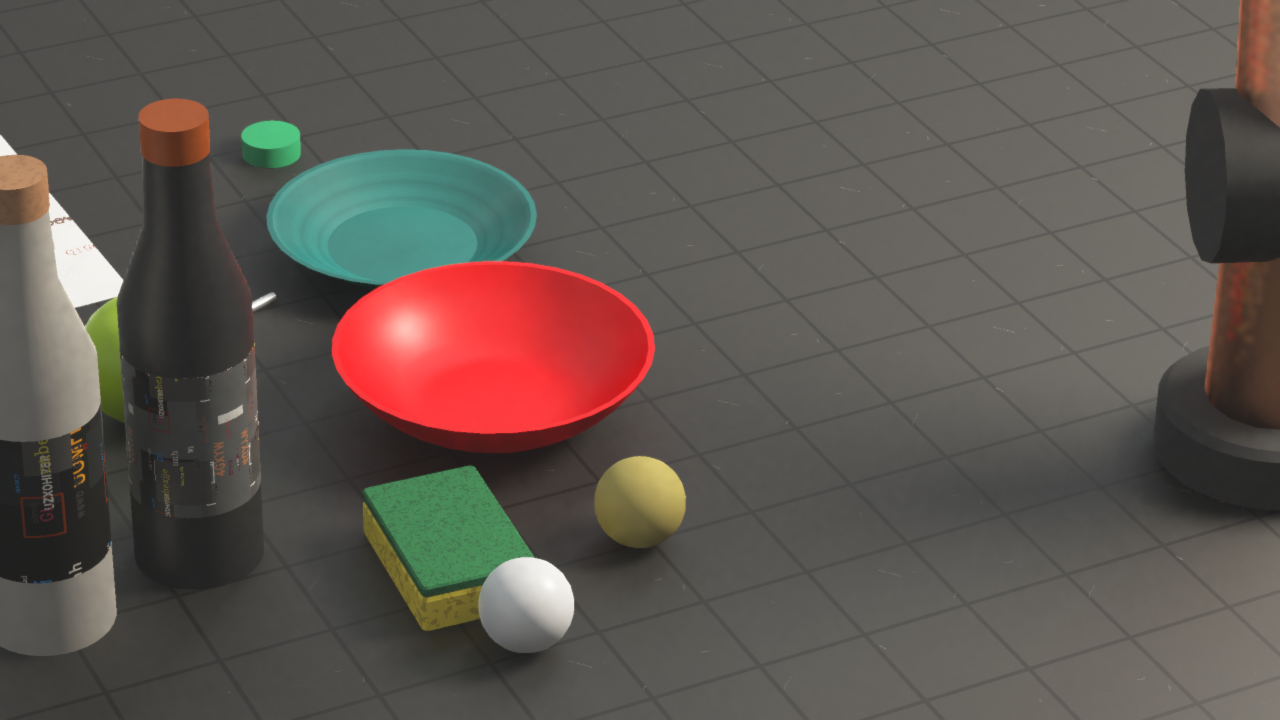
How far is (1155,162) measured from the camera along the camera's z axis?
202.7 cm

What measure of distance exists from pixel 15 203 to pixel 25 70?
1.936 feet

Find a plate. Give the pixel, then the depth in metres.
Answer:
[399, 215], 1.957 metres

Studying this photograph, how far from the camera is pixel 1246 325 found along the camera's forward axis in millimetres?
1716

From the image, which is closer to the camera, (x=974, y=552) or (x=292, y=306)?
(x=974, y=552)

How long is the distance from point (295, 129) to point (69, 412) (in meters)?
0.475

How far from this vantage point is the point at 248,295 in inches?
63.90

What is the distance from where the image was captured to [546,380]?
1821mm

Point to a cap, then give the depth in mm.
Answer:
[271,144], 2003 mm

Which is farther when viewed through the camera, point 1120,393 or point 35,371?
point 1120,393

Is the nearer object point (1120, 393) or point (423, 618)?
point (423, 618)

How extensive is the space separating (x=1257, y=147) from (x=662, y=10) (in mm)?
592

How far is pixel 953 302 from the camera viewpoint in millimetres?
1898

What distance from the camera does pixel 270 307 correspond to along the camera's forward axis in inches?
74.14

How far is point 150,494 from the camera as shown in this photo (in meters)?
1.653

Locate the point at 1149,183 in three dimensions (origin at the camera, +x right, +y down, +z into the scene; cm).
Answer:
(28.0, -9.7, 200.7)

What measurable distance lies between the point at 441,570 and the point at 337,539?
8.3 centimetres

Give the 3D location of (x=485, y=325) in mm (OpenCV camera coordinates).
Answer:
(-78, -17, 1848)

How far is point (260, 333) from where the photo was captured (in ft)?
6.108
